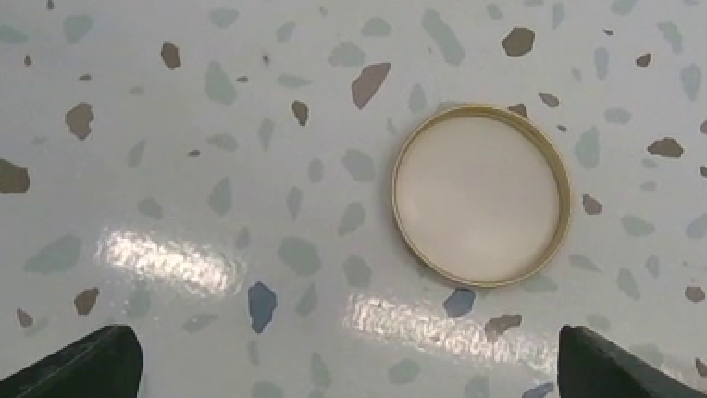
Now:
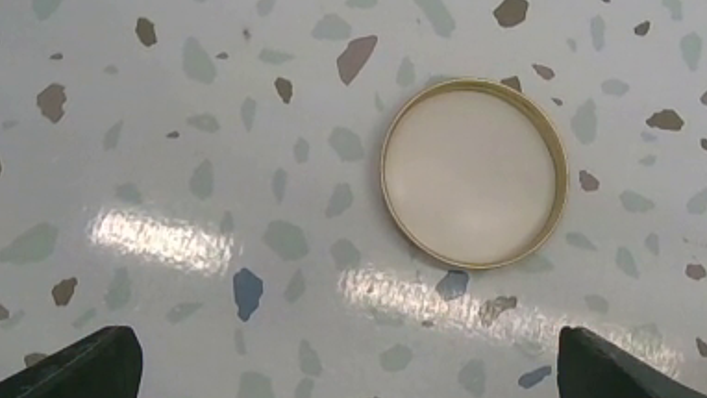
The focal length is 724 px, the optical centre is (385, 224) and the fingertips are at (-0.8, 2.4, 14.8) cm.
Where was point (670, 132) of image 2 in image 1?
[671, 159]
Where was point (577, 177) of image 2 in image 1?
[580, 200]
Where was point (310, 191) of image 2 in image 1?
[323, 209]
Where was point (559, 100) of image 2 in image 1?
[564, 127]
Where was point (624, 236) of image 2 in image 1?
[626, 258]
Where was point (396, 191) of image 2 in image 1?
[407, 211]
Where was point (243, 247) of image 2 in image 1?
[258, 261]
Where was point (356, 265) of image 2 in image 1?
[366, 281]
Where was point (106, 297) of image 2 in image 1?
[126, 307]
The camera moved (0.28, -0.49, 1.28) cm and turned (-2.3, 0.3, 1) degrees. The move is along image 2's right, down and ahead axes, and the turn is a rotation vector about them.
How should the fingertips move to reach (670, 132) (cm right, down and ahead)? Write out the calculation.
In image 1: (671, 159)
Lens distortion: small
With the camera's turn undone = (671, 159) rotated by (2.3, -0.3, -1) degrees = (666, 125)
Shift in y = 125 - 132 = -7 px, too small to triangulate
Estimated depth ~ 34.7 cm
Right of the camera = (x - centre x) * depth / focal length = (670 - 385) * 34.7 / 724 = 13.7 cm
Down from the camera = (y - centre y) * depth / focal length = (132 - 224) * 34.7 / 724 = -4.4 cm
From the fingertips = (right, down, depth) - fingertips = (13.7, -4.4, 34.7) - (-0.8, 2.4, 14.8) = (14.5, -6.8, 19.9) cm
Would the fingertips close on that exact spot? no
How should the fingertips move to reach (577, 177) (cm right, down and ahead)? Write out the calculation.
In image 1: (580, 200)
Lens distortion: small
With the camera's turn undone = (580, 200) rotated by (2.3, -0.3, -1) degrees = (576, 168)
Shift in y = 168 - 177 = -9 px, too small to triangulate
Estimated depth ~ 33.6 cm
Right of the camera = (x - centre x) * depth / focal length = (577 - 385) * 33.6 / 724 = 8.9 cm
Down from the camera = (y - centre y) * depth / focal length = (177 - 224) * 33.6 / 724 = -2.2 cm
From the fingertips = (right, down, depth) - fingertips = (8.9, -2.2, 33.6) - (-0.8, 2.4, 14.8) = (9.7, -4.6, 18.8) cm
Would the fingertips close on that exact spot? no
